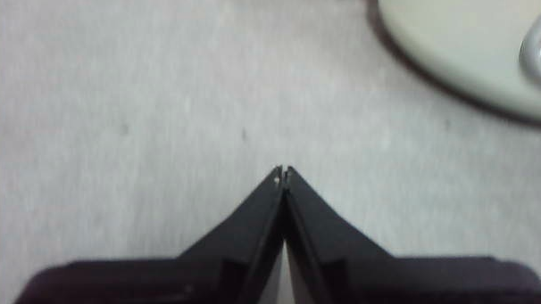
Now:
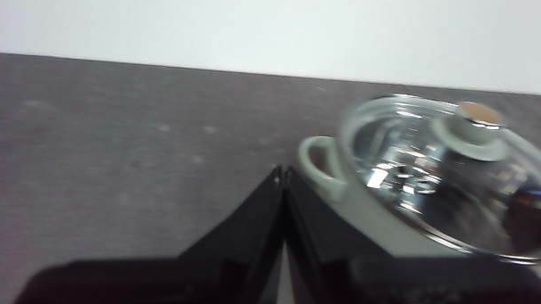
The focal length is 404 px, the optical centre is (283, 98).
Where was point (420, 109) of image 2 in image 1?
out of view
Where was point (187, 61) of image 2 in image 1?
out of view
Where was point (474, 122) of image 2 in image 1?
out of view
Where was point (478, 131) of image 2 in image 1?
out of view
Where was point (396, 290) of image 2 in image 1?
on the gripper
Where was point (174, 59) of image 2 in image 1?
out of view
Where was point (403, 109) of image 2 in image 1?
out of view
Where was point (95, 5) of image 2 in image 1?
out of view
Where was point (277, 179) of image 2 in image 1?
on the gripper
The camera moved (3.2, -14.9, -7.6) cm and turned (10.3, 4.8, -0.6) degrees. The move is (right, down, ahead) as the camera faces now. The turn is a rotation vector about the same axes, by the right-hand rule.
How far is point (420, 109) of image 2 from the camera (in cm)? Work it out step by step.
Same point in image 1: out of view, so can't triangulate
Estimated depth ≈ 47.7 cm
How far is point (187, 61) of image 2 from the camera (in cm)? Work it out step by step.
Same point in image 1: out of view, so can't triangulate
Estimated depth ≈ 74.2 cm
